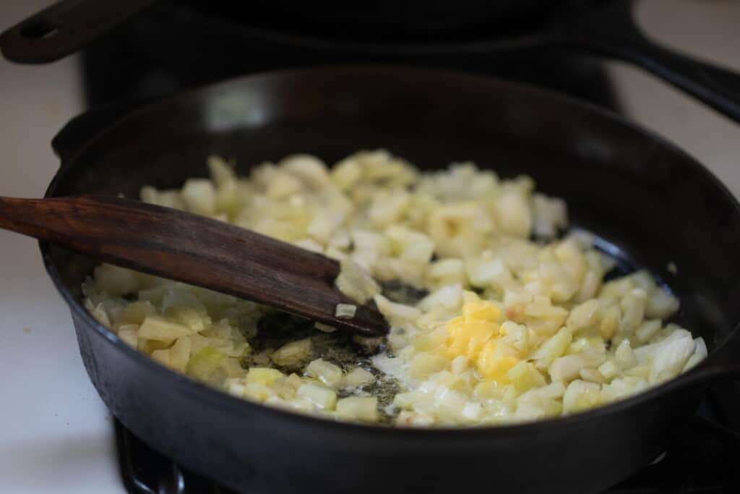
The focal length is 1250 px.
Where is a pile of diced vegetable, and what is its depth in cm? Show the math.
Location: (429, 288)
Edges: (96, 270), (704, 346)
Apparent span = √((704 − 96)² + (346 − 270)²) = 613 px
True span ≈ 23.2 cm
Depth = focal length × true span ÷ apparent span = 1250 × 23.2 ÷ 613 = 47.3 cm
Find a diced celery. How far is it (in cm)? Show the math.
Location: (162, 330)
Edges: (139, 328), (191, 332)
Apparent span = √((191 − 139)² + (332 − 328)²) = 52 px
True span ≈ 1.8 cm
Depth = focal length × true span ÷ apparent span = 1250 × 1.8 ÷ 52 = 43.3 cm
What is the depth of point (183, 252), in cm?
42.9
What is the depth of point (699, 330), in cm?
48.9
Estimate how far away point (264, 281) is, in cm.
44.2
